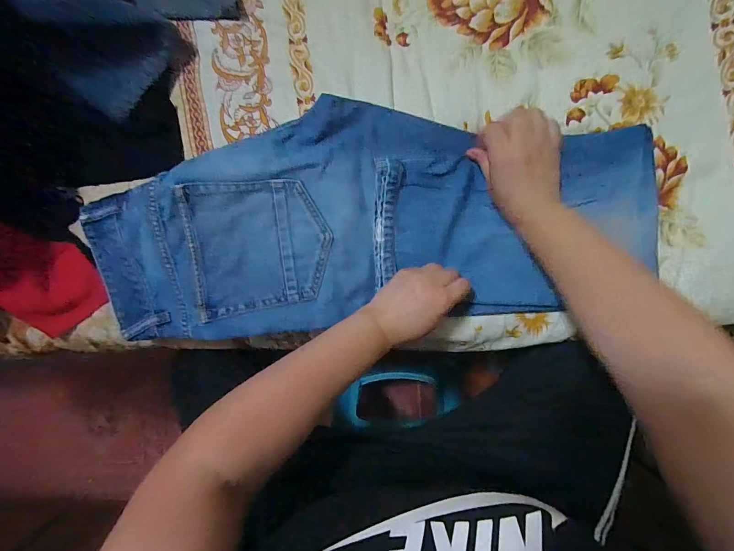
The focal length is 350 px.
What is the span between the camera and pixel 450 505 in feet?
0.72

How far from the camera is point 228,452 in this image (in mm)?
253

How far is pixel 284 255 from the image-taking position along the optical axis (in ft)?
1.35

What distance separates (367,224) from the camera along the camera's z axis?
0.41 meters

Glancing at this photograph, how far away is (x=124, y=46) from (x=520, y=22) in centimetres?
46.1

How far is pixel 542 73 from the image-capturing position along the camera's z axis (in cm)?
39.1

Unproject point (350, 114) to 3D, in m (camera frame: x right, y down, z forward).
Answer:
(-0.019, -0.183, 0.392)

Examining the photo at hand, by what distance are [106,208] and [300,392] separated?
1.074 ft

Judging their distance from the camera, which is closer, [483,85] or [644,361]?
[644,361]

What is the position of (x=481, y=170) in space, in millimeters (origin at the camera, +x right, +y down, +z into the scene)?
(132, -121, 398)

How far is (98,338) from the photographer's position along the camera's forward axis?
0.47 meters

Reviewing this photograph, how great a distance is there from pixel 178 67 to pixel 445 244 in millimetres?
396

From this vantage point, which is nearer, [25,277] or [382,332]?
[382,332]

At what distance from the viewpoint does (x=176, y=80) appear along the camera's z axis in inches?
17.00

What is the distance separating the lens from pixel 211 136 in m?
0.43

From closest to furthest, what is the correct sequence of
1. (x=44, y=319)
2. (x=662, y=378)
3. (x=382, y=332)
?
(x=662, y=378), (x=382, y=332), (x=44, y=319)

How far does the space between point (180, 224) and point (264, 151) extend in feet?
0.43

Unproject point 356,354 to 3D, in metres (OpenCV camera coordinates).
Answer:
(-0.011, 0.078, 0.342)

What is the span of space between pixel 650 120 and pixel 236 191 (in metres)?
0.46

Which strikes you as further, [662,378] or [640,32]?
[640,32]

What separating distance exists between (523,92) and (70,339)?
0.65 metres

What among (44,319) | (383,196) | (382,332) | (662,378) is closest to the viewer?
(662,378)

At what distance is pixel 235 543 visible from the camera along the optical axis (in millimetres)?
219
